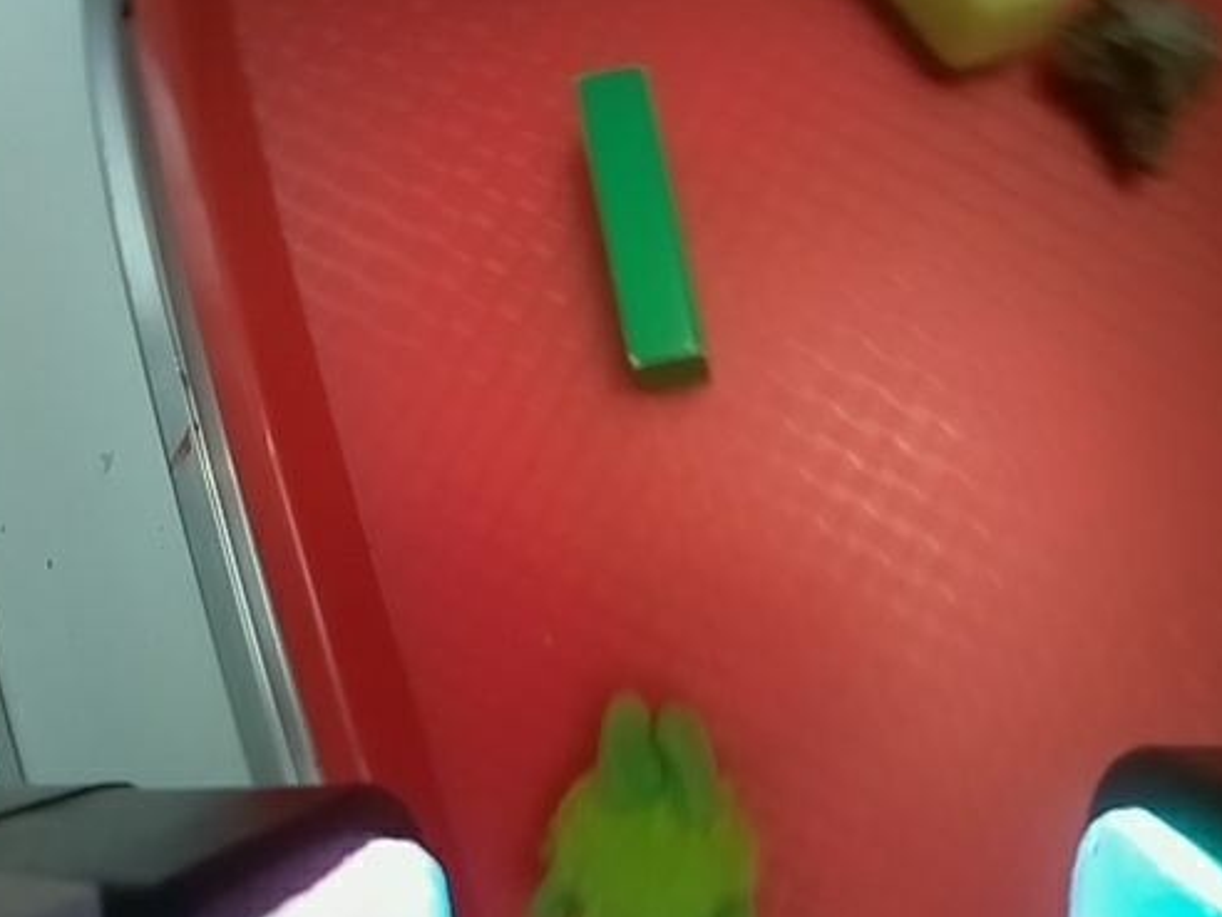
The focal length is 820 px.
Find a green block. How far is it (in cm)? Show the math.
Location: (629, 170)
Endpoints: (605, 234), (676, 220)
Apparent size = √((676 - 605)² + (234 - 220)²) = 72 px
Actual size ≈ 1.4 cm
Depth = focal length · actual size / apparent size = 820 · 1.4 / 72 = 15.9 cm
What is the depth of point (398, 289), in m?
0.193
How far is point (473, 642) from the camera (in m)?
0.192
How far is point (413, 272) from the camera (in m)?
0.193
